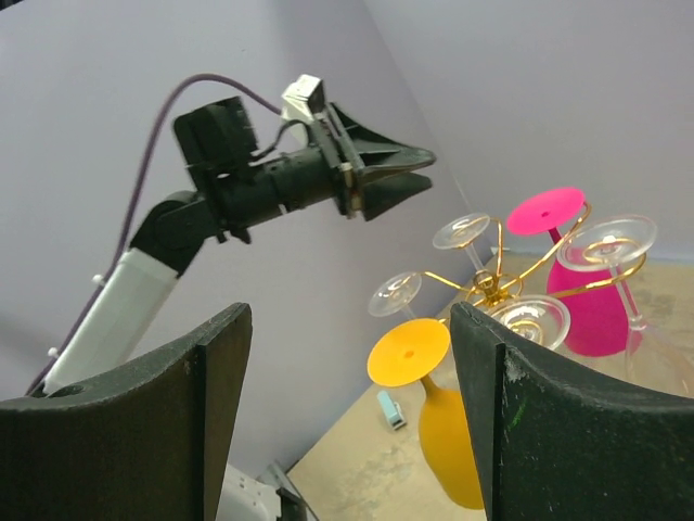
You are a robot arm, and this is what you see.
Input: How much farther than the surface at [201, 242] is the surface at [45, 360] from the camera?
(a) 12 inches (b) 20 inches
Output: a
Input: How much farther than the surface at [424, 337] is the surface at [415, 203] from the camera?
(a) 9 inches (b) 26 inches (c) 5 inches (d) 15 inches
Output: b
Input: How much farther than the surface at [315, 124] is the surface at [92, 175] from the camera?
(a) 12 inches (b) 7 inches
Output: a
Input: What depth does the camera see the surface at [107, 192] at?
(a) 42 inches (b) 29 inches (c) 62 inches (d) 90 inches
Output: b
